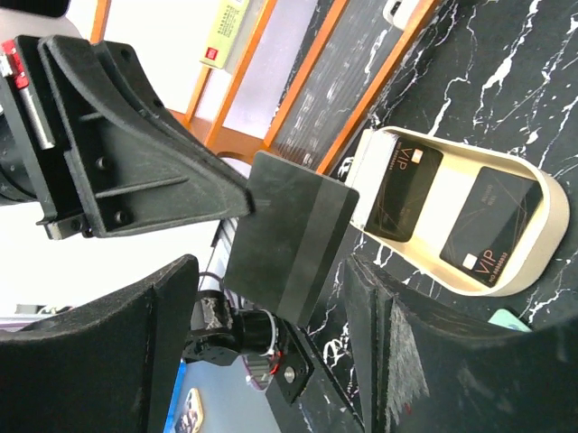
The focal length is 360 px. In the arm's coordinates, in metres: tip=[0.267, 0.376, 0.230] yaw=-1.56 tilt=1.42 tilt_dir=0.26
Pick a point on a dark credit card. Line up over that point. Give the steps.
Dark credit card: at (500, 205)
Spot straight below the gripper: (493, 296)
Gap right in the image ≈ 0.008 m
Gap up in the image ≈ 0.071 m
Image right, in the arm's axes = (cos(yaw), sin(yaw)) = (cos(-1.56), sin(-1.56)) = (0.011, -1.000)
Image up, in the arm's axes = (-sin(yaw), cos(yaw)) = (1.000, 0.011)
Move = gap right × image right + gap up × image up = 0.008 × (0.011, -1.000) + 0.071 × (1.000, 0.011) = (0.071, -0.007) m
Goal = tip + move = (0.267, 0.376) + (0.071, -0.007) = (0.338, 0.369) m
Length of the move = √(0.071² + (-0.007)²) = 0.071 m
Lined up before moving (within 0.02 m)? 0.071 ≥ 0.02, so no
